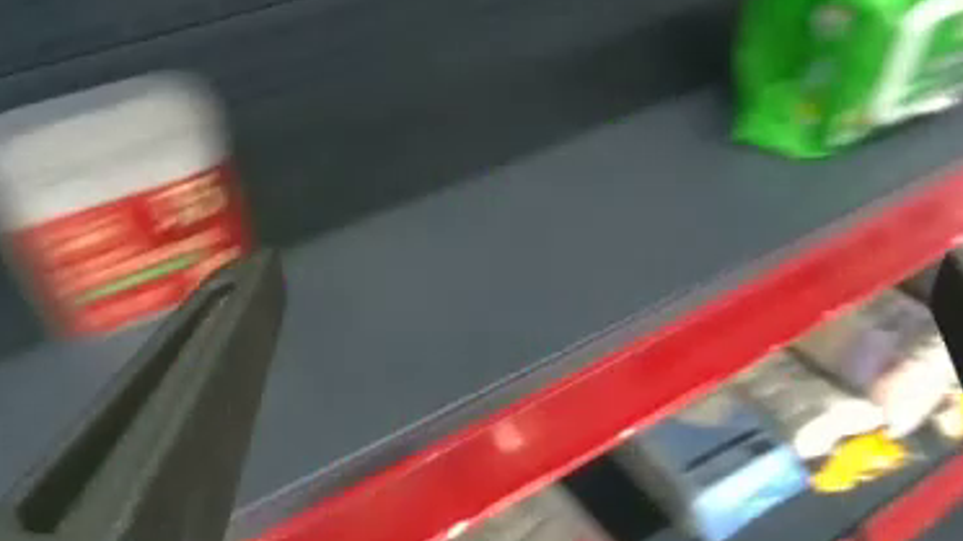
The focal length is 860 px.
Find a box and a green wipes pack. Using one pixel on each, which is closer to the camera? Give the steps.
Box: at (710, 459), depth ≈ 78.5 cm
Green wipes pack: at (899, 3), depth ≈ 40.8 cm
Comparison: 40.8 < 78.5
Closer: green wipes pack
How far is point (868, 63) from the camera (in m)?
0.42
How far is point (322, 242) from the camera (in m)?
0.44
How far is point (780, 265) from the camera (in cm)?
41.0
